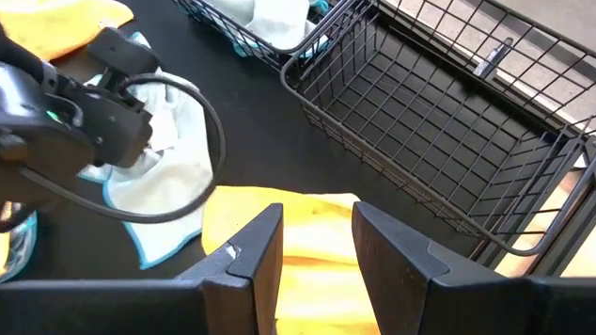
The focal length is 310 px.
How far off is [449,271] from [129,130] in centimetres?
26.3

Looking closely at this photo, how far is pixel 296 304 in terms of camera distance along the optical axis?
327mm

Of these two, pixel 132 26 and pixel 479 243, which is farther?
pixel 132 26

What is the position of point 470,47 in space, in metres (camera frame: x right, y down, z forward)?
(0.248, -0.172, 0.439)

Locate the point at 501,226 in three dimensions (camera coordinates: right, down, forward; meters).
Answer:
(0.241, 0.070, 0.361)

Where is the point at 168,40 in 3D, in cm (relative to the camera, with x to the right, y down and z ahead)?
(-20.5, -20.1, 48.3)

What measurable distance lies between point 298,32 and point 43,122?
321 millimetres

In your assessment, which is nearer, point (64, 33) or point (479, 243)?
point (479, 243)

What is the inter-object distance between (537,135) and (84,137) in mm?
500

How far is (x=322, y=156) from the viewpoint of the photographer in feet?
1.356

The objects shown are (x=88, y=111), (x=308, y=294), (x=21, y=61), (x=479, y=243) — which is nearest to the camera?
(x=21, y=61)

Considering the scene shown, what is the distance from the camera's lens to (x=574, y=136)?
38.2cm

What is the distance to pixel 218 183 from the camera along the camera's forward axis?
1.345ft

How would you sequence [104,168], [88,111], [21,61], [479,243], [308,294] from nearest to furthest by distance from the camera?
[21,61], [88,111], [308,294], [479,243], [104,168]

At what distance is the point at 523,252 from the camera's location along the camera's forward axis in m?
0.254

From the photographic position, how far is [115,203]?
0.407 meters

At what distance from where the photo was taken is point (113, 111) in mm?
251

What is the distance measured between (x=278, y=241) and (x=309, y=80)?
1.289 feet

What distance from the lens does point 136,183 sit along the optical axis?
1.350 ft

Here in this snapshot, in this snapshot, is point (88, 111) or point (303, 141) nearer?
point (88, 111)

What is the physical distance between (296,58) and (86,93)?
0.193 meters

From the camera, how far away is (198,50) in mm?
474

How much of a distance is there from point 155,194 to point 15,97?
0.820ft
